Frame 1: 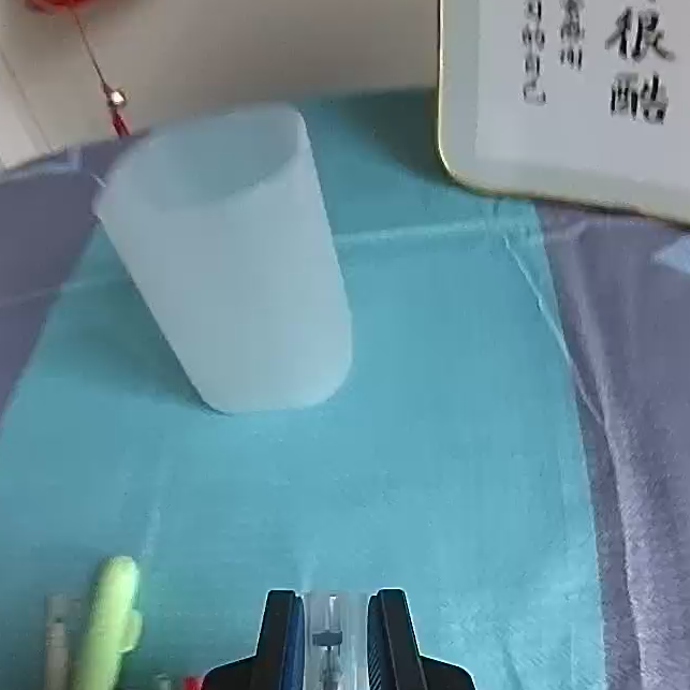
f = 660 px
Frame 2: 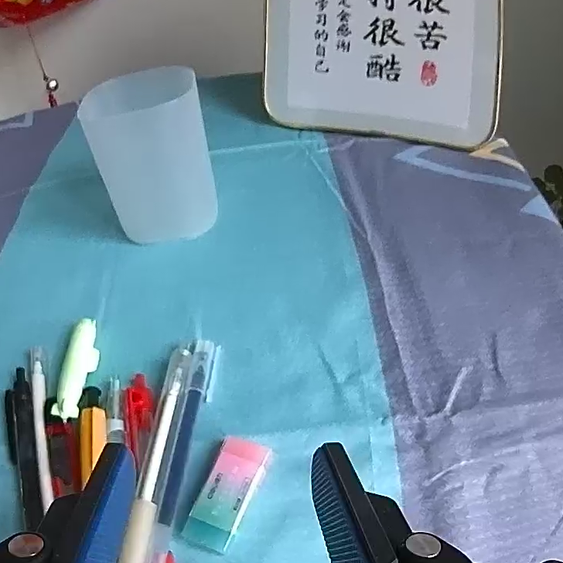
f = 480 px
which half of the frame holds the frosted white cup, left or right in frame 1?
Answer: left
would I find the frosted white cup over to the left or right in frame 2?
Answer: left
